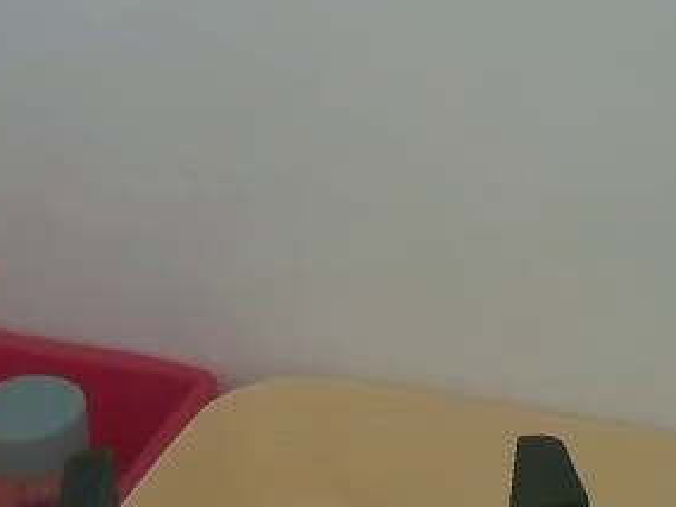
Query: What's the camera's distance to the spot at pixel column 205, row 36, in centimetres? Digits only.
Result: 40.6
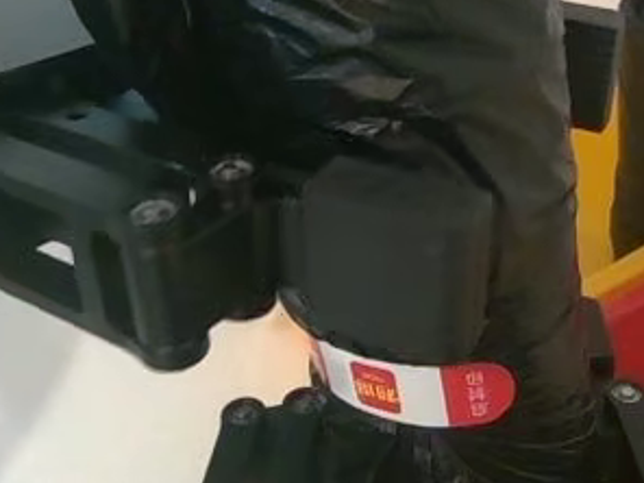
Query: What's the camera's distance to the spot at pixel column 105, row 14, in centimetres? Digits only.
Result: 9.4
